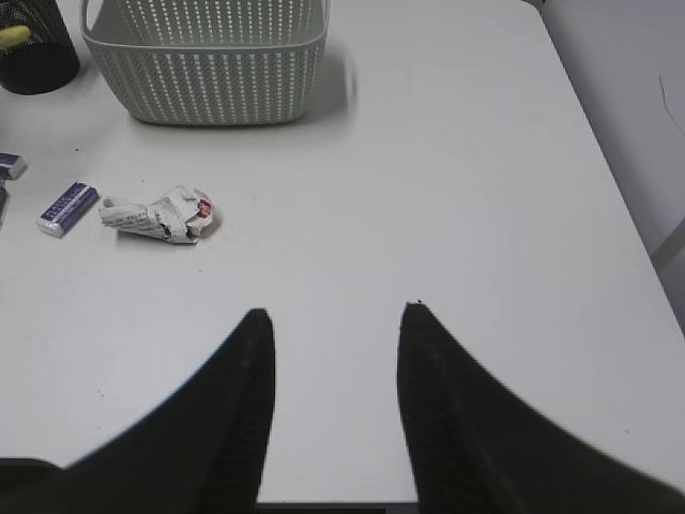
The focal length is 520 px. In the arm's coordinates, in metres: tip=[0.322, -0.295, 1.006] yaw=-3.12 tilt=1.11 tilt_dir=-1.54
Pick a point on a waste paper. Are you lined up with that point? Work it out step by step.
Waste paper: at (162, 214)
Going straight down, the gripper lands: below the picture
Gap right in the picture ≈ -0.132 m
Gap up in the picture ≈ 0.213 m
Picture right, in the arm's axes = (cos(yaw), sin(yaw)) = (cos(-3.12), sin(-3.12)) = (-1.000, -0.022)
Picture up, in the arm's axes = (-sin(yaw), cos(yaw)) = (0.022, -1.000)
Move = gap right × picture right + gap up × picture up = -0.132 × (-1.000, -0.022) + 0.213 × (0.022, -1.000) = (0.137, -0.210) m
New position = tip + move = (0.322, -0.295) + (0.137, -0.210) = (0.459, -0.505) m
Length of the move = √(0.137² + (-0.210)²) = 0.251 m
Lined up (within 0.02 m)? 0.251 ≥ 0.02, so no
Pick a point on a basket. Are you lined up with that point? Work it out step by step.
Basket: at (206, 59)
Going straight down, the gripper lands: below the picture
Gap right in the picture ≈ -0.104 m
Gap up in the picture ≈ 0.326 m
Picture right, in the arm's axes = (cos(yaw), sin(yaw)) = (cos(-3.12), sin(-3.12)) = (-1.000, -0.022)
Picture up, in the arm's axes = (-sin(yaw), cos(yaw)) = (0.022, -1.000)
Move = gap right × picture right + gap up × picture up = -0.104 × (-1.000, -0.022) + 0.326 × (0.022, -1.000) = (0.111, -0.324) m
New position = tip + move = (0.322, -0.295) + (0.111, -0.324) = (0.433, -0.619) m
Length of the move = √(0.111² + (-0.324)²) = 0.342 m
Lined up (within 0.02 m)? 0.342 ≥ 0.02, so no
